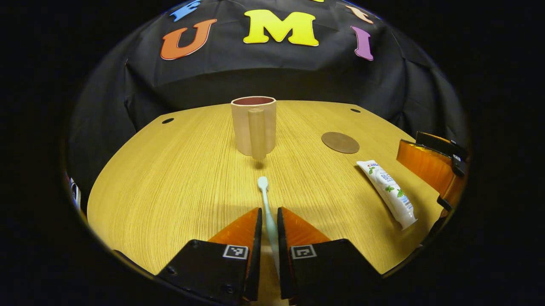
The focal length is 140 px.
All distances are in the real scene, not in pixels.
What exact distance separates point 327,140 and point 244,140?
0.17 metres

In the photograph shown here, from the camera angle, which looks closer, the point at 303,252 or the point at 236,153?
the point at 303,252

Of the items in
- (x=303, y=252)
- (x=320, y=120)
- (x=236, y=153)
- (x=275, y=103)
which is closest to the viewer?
(x=303, y=252)

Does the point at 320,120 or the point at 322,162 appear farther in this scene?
the point at 320,120

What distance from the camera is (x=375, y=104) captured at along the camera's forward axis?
528 mm

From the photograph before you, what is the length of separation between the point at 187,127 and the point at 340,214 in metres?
0.43

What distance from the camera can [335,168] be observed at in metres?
0.20

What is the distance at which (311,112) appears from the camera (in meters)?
0.42

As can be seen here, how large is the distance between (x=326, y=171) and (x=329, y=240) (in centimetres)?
13.7

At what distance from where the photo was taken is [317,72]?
457 mm

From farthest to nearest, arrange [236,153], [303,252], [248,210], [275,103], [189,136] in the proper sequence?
[189,136], [236,153], [275,103], [248,210], [303,252]

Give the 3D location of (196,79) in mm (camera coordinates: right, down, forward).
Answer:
(-317, -384, 430)

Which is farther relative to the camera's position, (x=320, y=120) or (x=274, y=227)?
(x=320, y=120)

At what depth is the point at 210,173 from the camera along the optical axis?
0.645 feet

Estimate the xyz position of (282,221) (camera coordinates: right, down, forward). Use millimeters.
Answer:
(11, 67, 112)

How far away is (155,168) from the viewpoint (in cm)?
19.7

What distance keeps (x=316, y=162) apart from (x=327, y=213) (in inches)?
3.93

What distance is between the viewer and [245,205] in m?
0.15

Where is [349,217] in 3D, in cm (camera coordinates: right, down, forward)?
(9.8, 8.4, 13.3)

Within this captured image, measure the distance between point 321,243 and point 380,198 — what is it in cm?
15.7

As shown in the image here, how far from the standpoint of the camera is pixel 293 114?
397 mm

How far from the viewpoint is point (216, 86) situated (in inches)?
18.46

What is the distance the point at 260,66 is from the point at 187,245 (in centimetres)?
61.2
